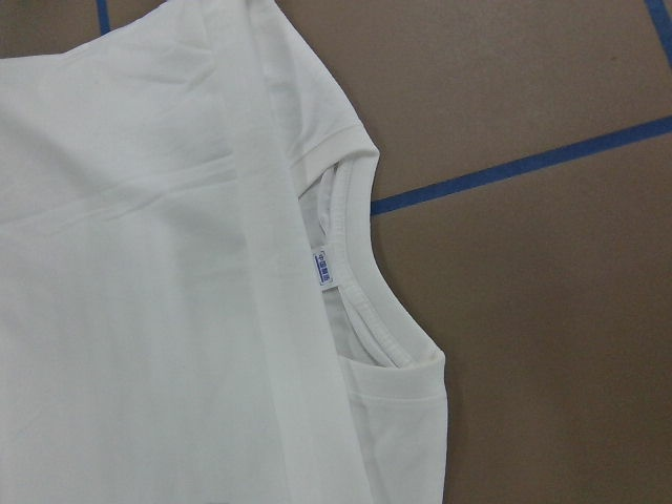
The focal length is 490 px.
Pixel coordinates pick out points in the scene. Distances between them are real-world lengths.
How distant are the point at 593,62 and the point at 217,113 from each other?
10.43 inches

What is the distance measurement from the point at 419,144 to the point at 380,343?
0.137 meters

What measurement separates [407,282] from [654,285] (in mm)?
144

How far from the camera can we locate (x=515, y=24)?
32.8 centimetres

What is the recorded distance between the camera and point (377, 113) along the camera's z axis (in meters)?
0.343

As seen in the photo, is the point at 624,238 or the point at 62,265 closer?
the point at 624,238

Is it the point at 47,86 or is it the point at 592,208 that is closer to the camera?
the point at 592,208

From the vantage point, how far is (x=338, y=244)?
33.4 centimetres

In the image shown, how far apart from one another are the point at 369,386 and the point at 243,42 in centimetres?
27.5

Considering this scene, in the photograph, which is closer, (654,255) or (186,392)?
(654,255)

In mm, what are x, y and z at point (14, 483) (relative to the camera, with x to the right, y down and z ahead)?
(-246, 178, 367)

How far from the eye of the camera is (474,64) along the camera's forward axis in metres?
0.331

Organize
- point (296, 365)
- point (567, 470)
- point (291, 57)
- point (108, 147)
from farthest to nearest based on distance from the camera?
point (108, 147), point (291, 57), point (296, 365), point (567, 470)

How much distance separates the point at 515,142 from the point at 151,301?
11.00 inches

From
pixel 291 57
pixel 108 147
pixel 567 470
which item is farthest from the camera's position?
pixel 108 147

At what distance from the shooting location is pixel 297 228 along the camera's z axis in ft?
1.122

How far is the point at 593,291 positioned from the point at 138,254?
31.7 cm

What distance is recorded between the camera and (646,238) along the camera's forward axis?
289 mm

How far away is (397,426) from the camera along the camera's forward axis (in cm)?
30.4

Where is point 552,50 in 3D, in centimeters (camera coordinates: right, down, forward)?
(14.2, -13.1, 31.9)

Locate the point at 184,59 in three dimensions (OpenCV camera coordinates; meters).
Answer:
(-0.123, -0.154, 0.390)

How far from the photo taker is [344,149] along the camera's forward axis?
1.126 feet

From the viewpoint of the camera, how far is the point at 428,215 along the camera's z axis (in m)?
0.323
